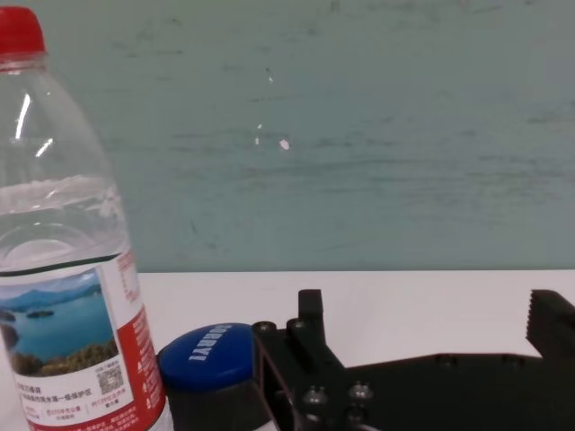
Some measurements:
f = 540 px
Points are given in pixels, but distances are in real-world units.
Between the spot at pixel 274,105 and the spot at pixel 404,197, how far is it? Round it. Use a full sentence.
The vector from the spot at pixel 404,197 to the spot at pixel 274,105 has a length of 14 cm.
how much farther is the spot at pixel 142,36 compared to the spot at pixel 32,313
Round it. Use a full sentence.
Behind the spot at pixel 32,313, at a greater camera distance, sits the spot at pixel 142,36, by 28 cm.
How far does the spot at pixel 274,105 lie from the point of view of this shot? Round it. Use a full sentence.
The distance between the lens and the spot at pixel 274,105 is 48 cm.
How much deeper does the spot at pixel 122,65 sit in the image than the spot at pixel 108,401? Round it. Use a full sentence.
Along the optical axis, the spot at pixel 122,65 lies beyond the spot at pixel 108,401 by 27 cm.
